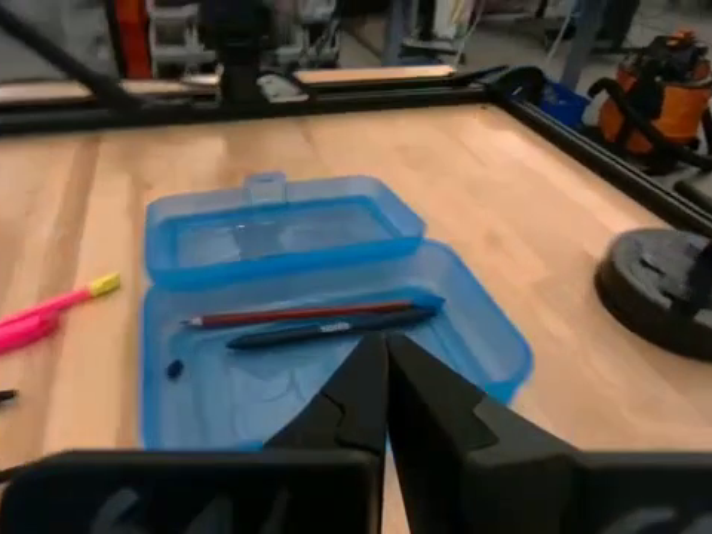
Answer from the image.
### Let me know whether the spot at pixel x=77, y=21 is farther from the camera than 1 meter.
Yes.

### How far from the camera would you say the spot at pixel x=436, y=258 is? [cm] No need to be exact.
36

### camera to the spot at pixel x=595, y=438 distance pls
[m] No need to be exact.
0.28

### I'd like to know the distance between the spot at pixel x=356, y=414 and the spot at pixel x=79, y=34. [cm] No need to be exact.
268

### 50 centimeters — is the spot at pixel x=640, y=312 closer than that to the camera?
Yes.

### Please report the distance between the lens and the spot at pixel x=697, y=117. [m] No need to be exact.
2.35

